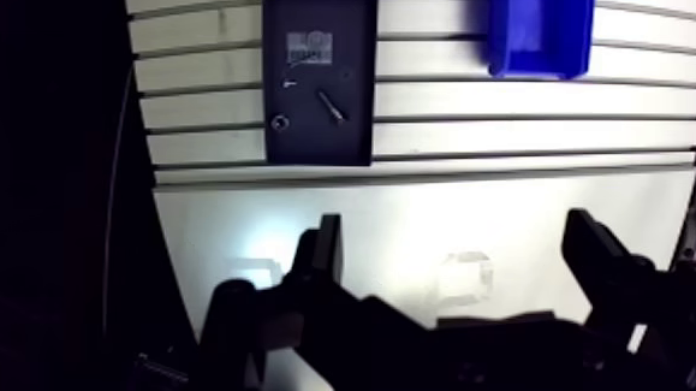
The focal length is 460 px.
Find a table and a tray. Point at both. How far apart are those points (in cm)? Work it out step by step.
Table: at (529, 131), depth ≈ 56.6 cm
Tray: at (352, 143), depth ≈ 55.6 cm
Gap in the image plane ≈ 22.5 cm
Depth gap = 56.6 - 55.6 = 1.0 cm
Total distance = sqrt(gap in the image plane^2 + depth gap^2) = sqrt(22.5^2 + 1.0^2) = 22.5 cm
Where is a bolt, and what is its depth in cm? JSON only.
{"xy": [333, 105], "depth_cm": 53.1}
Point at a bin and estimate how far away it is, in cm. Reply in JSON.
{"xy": [542, 63], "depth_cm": 50.7}
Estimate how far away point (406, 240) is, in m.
0.607
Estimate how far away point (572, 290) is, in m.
0.659
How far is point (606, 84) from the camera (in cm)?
54.5
